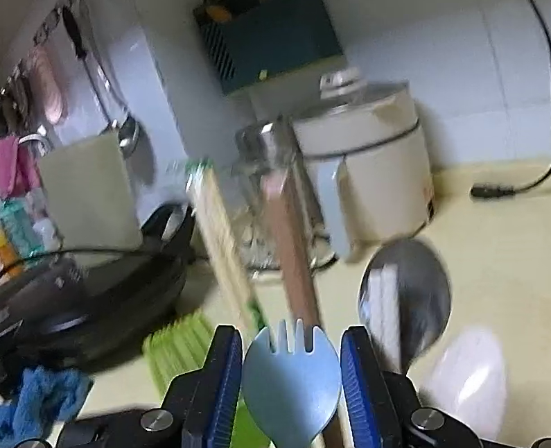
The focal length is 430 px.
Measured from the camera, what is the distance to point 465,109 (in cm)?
55.5

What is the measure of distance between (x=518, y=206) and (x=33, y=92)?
44.76 inches

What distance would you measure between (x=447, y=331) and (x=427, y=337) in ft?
0.818

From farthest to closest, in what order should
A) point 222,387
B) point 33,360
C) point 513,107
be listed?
point 513,107 → point 33,360 → point 222,387

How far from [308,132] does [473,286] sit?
0.275 metres

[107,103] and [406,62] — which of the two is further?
[107,103]

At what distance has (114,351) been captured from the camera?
1.568 ft

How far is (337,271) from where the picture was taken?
527 millimetres

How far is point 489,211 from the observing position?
0.529 meters

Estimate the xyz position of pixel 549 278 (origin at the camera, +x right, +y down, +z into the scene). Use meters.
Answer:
(0.267, 0.052, 0.353)

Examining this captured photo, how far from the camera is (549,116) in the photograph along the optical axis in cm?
48.0

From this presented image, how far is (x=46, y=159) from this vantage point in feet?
1.648

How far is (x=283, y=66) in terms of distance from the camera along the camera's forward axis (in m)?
0.627

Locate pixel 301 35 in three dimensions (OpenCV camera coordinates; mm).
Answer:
(36, -278, 585)

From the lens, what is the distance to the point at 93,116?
2.734 feet

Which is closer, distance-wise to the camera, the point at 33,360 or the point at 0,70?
the point at 33,360

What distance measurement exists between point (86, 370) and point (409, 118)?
0.516 metres

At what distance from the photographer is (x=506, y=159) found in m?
0.548

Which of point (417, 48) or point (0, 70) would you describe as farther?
point (0, 70)

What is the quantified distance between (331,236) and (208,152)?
30.1cm

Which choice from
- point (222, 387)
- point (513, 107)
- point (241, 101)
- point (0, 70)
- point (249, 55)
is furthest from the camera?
point (0, 70)

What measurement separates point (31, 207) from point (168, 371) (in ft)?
4.642

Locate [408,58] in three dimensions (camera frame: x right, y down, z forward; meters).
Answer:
(0.194, -0.244, 0.573)
